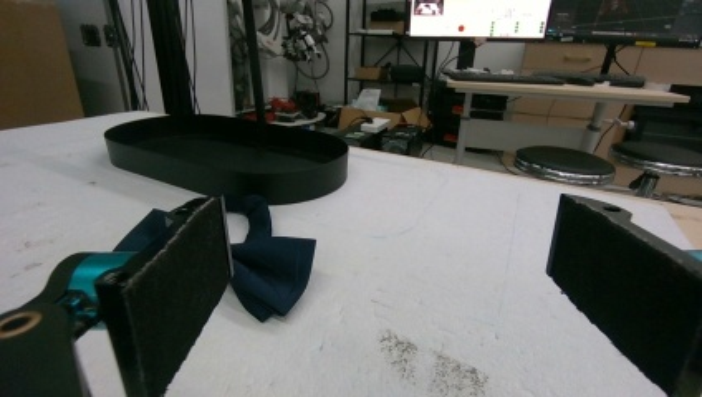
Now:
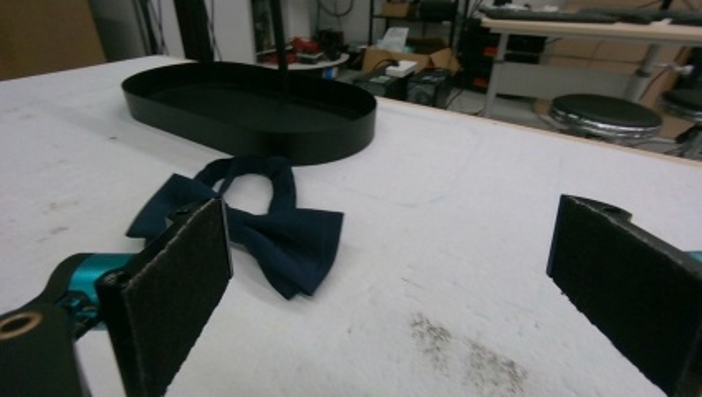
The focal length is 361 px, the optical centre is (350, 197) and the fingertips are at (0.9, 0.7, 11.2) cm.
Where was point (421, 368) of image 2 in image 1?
[389, 378]
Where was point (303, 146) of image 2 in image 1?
[279, 186]
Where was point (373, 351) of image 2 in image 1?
[343, 365]
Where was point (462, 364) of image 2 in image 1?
[428, 373]
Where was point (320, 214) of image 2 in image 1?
[294, 241]
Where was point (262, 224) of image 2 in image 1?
[238, 251]
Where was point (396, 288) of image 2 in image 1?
[366, 309]
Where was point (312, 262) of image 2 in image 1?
[285, 285]
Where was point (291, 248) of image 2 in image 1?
[265, 273]
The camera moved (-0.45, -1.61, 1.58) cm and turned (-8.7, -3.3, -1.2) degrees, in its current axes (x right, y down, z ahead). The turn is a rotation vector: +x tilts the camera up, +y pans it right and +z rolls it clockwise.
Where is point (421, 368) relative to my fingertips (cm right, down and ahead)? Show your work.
Same point in image 1: (389, 378)
Lens distortion: small
Without the rotation = (389, 378) rotated by (8.7, 3.3, 1.2) degrees = (404, 316)
Shift in y = 316 - 368 = -52 px
Pixels from centre = 316 - 197 = 119 px
Depth = (focal length * move down - pixels from centre * move ahead) / shift = (361 * (-1.61) - 119 * 1.58) / (-52) = (-581.21 - 188.02) / (-52) = -769.23 / (-52) = 14.8 cm
Right of the camera = (x - centre x) * depth / focal length = (421 - 350) * 14.8 / 361 = 2.9 cm
Down from the camera = (y - centre y) * depth / focal length = (368 - 197) * 14.8 / 361 = 7.0 cm
Offset = (right, down, depth) - fingertips = (2.9, 7.0, 14.8) - (0.9, 0.7, 11.2) = (2.0, 6.3, 3.6) cm
Would closing now pinch that exact spot? no
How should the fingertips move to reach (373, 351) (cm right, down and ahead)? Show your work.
Same point in image 1: (343, 365)
Lens distortion: small
Without the rotation = (343, 365) rotated by (8.7, 3.3, 1.2) degrees = (361, 302)
Shift in y = 302 - 351 = -49 px
Pixels from centre = 302 - 197 = 105 px
Depth = (focal length * move down - pixels from centre * move ahead) / shift = (361 * (-1.61) - 105 * 1.58) / (-49) = (-581.21 - 165.9) / (-49) = -747.11 / (-49) = 15.2 cm
Right of the camera = (x - centre x) * depth / focal length = (373 - 350) * 15.2 / 361 = 1.0 cm
Down from the camera = (y - centre y) * depth / focal length = (351 - 197) * 15.2 / 361 = 6.5 cm
Offset = (right, down, depth) - fingertips = (1.0, 6.5, 15.2) - (0.9, 0.7, 11.2) = (0.1, 5.8, 4.0) cm
Would closing now pinch that exact spot? no
